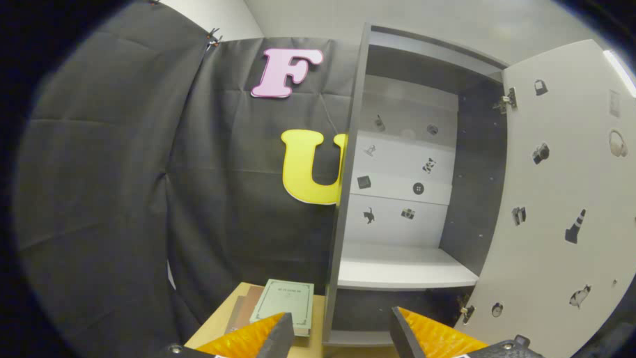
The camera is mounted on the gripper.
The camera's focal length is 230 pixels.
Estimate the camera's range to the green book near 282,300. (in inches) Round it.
24in
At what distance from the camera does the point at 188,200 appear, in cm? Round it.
87cm
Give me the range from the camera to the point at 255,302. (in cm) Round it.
62cm
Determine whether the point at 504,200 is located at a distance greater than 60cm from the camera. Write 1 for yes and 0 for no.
0
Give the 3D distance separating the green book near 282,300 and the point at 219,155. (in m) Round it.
0.68m
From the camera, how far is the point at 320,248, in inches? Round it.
34in
